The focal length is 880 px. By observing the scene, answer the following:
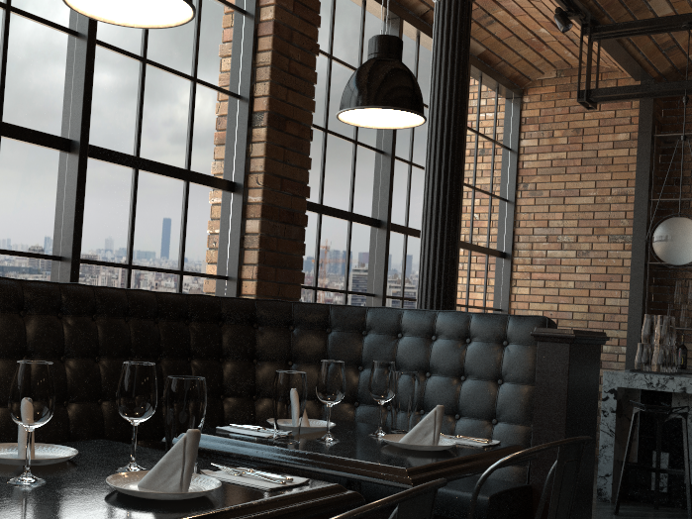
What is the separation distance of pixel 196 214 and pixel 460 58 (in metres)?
1.66

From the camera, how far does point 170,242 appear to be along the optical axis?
474 centimetres

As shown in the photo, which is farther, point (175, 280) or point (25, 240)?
point (175, 280)

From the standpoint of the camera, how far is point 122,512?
5.04 feet

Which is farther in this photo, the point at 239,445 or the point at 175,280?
the point at 175,280

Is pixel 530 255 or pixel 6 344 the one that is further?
pixel 530 255

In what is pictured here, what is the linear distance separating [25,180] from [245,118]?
1.58 meters

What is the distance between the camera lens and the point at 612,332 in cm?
808

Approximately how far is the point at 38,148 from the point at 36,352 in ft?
3.79

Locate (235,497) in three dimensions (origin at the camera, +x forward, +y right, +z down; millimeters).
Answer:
(1736, -222, 478)

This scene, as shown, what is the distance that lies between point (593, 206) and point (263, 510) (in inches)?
279

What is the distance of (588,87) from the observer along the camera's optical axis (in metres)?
6.88

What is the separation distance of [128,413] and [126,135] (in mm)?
2807

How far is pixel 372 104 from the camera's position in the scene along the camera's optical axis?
8.93ft

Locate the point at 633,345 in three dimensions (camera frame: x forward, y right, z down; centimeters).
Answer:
(797, 257, 77)

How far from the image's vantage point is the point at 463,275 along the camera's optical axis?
7917mm

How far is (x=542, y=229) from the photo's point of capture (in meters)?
8.53

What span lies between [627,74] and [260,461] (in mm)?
6835

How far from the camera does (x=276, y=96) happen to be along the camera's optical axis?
5.19 metres

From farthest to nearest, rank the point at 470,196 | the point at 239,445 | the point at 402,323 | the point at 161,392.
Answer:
the point at 470,196
the point at 402,323
the point at 161,392
the point at 239,445

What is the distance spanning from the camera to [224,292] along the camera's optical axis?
16.8 feet

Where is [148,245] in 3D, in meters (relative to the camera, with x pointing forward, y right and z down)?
(4.60, -1.04, -0.08)

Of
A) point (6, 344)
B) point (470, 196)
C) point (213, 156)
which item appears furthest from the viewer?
point (470, 196)
